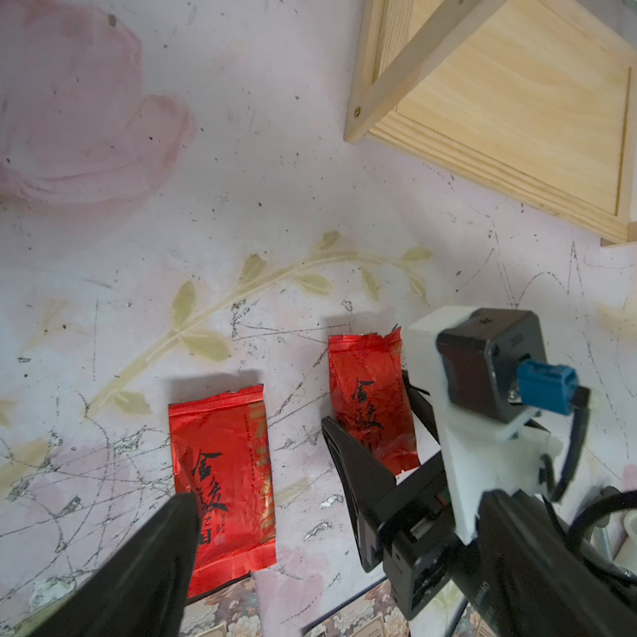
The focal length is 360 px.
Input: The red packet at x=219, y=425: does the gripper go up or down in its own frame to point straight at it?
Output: Shift down.
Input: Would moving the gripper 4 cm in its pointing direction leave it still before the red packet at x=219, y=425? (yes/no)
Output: Yes
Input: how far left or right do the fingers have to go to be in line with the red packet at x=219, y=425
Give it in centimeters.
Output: 7 cm to the left, approximately.
